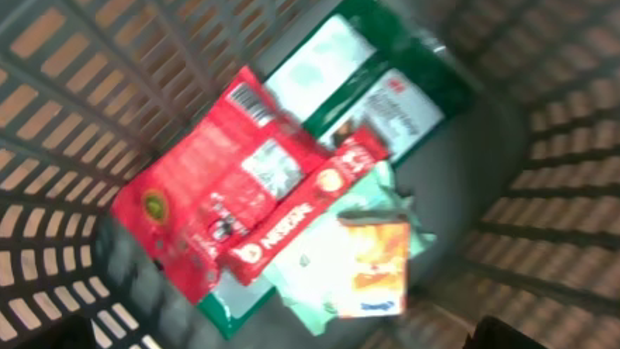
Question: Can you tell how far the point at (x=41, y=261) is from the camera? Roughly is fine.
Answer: 305 millimetres

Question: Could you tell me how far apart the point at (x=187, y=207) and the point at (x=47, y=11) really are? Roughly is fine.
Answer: 191 millimetres

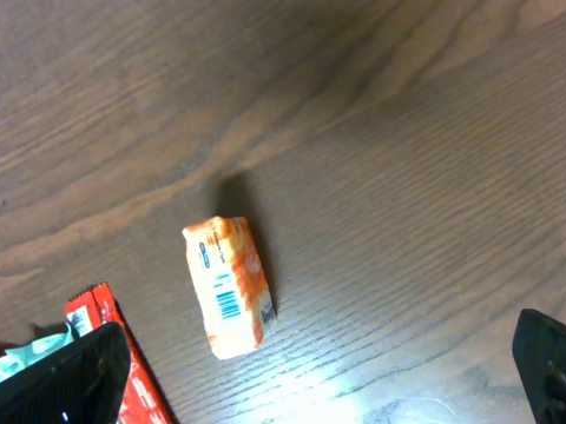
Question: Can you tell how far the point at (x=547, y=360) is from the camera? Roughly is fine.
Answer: 78 millimetres

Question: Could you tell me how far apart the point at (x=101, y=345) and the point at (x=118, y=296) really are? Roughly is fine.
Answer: 202 millimetres

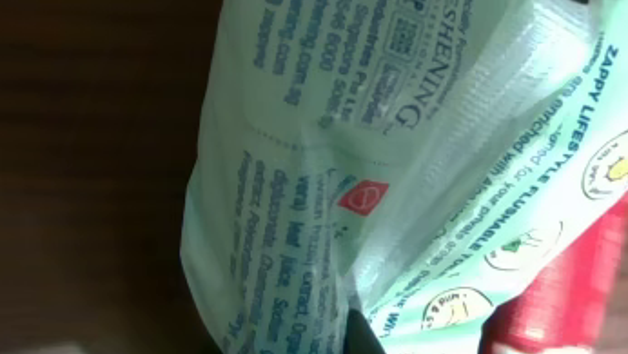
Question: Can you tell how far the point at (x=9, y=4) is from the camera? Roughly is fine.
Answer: 75 millimetres

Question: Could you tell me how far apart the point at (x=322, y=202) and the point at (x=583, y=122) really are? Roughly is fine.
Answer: 49 millimetres

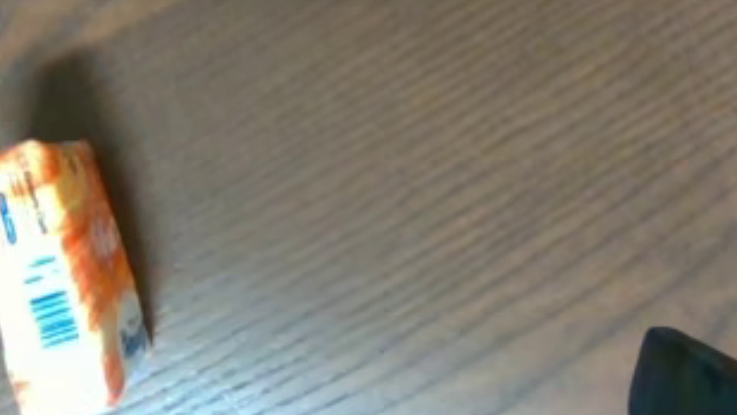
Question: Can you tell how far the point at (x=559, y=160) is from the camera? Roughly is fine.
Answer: 260 millimetres

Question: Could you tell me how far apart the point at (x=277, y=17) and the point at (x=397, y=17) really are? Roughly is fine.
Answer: 38 millimetres

